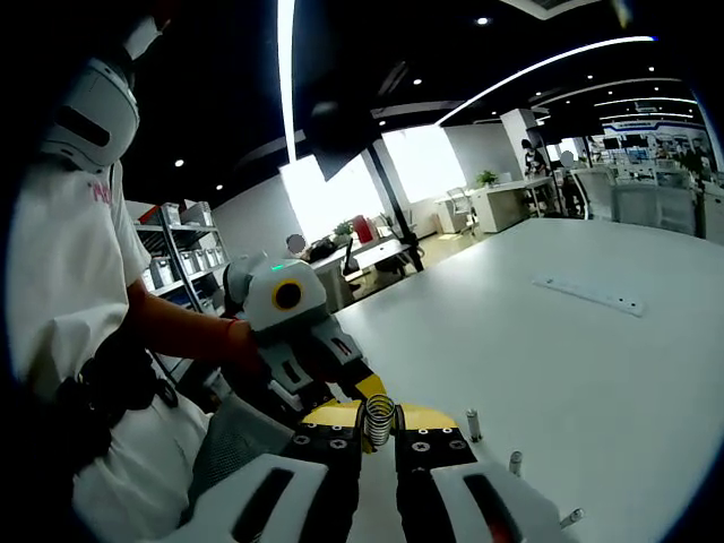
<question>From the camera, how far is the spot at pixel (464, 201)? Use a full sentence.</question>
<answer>The spot at pixel (464, 201) lies at roughly 4.19 metres from the camera.</answer>
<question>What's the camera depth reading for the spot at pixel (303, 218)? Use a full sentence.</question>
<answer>From the viewpoint of this photo, the spot at pixel (303, 218) is 4.10 metres away.</answer>
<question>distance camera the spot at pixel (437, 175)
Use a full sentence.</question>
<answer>Along the camera's viewing axis, the spot at pixel (437, 175) is 4.58 metres out.</answer>
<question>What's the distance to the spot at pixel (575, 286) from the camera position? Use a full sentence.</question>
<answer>The camera sees the spot at pixel (575, 286) at a depth of 0.40 metres.</answer>
